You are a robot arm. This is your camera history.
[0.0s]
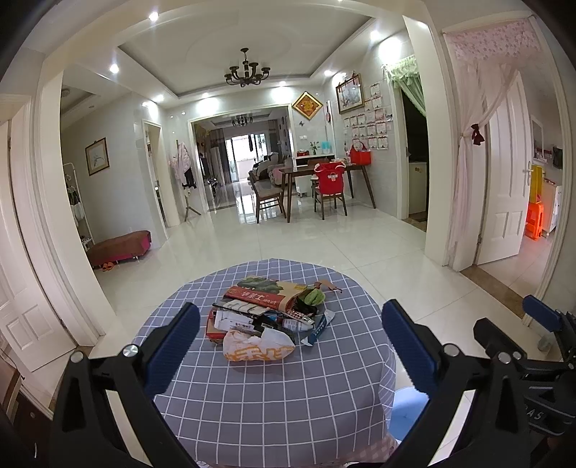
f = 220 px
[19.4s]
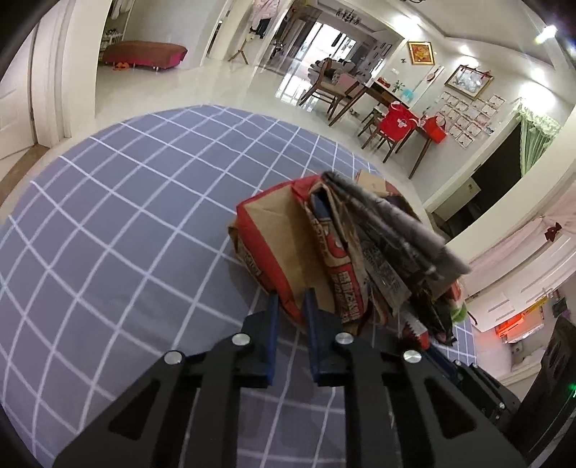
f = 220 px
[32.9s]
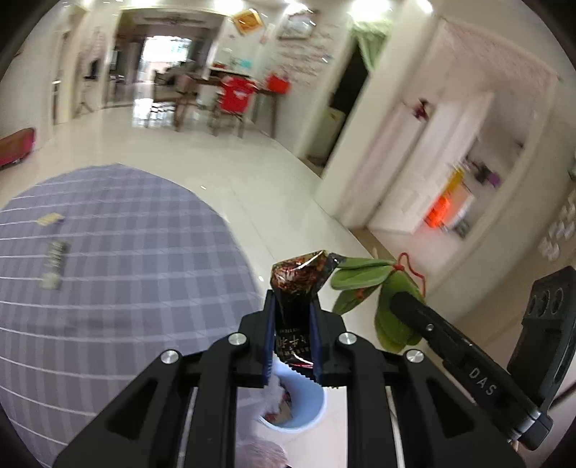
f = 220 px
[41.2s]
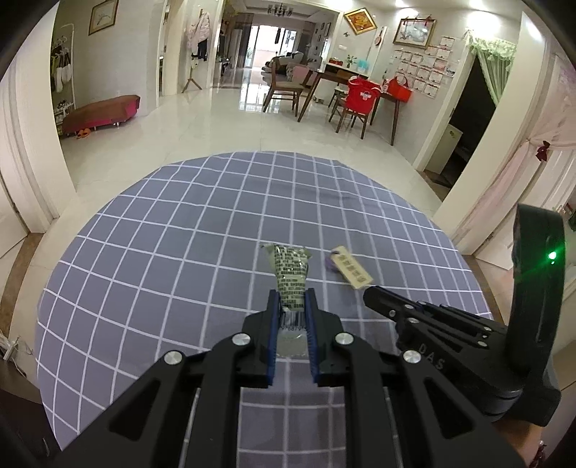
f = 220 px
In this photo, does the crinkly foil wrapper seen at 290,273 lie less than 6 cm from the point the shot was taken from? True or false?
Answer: False.
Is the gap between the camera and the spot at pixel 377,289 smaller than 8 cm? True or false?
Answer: False.
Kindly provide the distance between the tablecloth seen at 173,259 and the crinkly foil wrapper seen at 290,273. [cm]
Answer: 12
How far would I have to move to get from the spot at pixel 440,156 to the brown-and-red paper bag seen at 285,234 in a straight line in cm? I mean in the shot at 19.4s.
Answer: 319
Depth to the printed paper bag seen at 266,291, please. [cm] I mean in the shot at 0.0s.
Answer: 44
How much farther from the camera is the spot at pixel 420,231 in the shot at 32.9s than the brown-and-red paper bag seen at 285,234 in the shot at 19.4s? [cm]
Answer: 242
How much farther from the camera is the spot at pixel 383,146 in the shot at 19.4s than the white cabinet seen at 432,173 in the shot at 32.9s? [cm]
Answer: 134
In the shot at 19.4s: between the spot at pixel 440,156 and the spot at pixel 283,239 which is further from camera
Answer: spot at pixel 440,156
